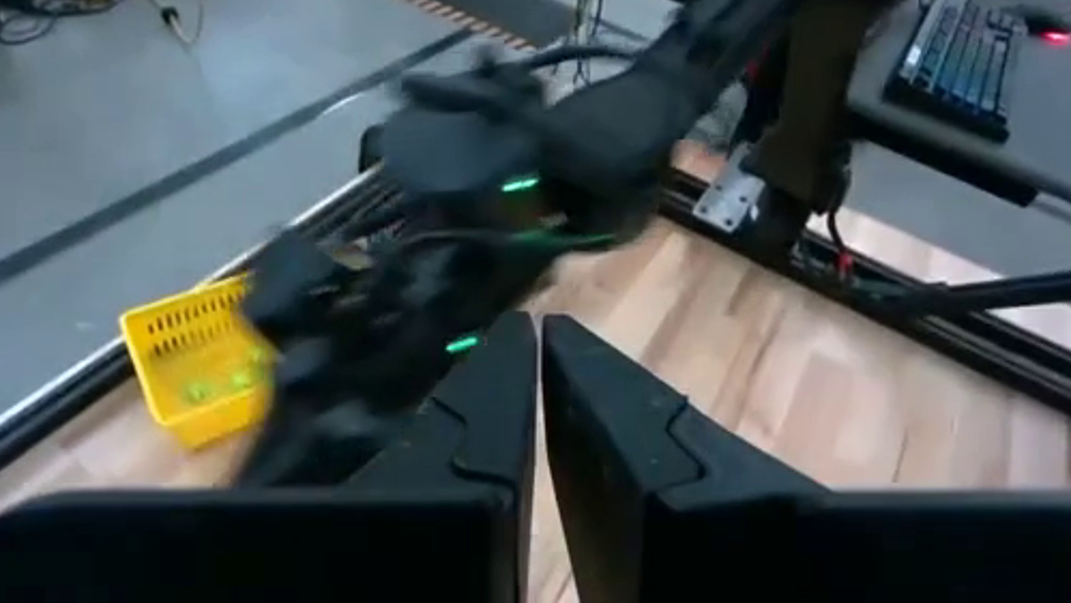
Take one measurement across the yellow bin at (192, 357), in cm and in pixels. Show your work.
Actual size ≈ 12.0 cm
Opposite edges: (179, 294), (229, 438)
Apparent size = √((229 − 179)² + (438 − 294)²) = 152 px
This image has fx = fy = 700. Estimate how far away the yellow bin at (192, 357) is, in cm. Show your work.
Distance = focal length × actual size / apparent size = 700 × 12.0 / 152 = 55.3 cm
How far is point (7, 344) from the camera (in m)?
1.555
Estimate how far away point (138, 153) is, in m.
2.113
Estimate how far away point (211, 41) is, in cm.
266.5
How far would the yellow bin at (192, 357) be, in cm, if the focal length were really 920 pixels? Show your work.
Distance = focal length × actual size / apparent size = 920 × 12.0 / 152 = 72.6 cm
